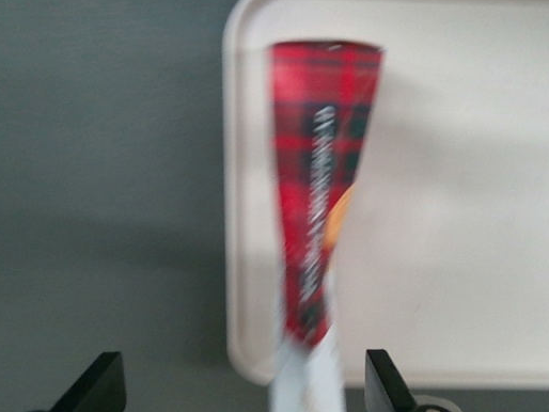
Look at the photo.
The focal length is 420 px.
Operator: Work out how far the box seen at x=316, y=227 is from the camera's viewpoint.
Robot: Close to 0.179 m.
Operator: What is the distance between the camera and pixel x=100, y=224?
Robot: Roughly 0.270 m from the viewpoint.
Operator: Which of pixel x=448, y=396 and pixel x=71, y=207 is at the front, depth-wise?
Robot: Should be pixel x=71, y=207.
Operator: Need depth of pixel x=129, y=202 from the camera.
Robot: Looks like 0.266 m.
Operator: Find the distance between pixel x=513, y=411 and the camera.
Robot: Its depth is about 0.322 m.
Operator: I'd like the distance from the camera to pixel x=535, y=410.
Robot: That's 0.322 m.
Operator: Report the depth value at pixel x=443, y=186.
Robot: Roughly 0.263 m from the viewpoint.
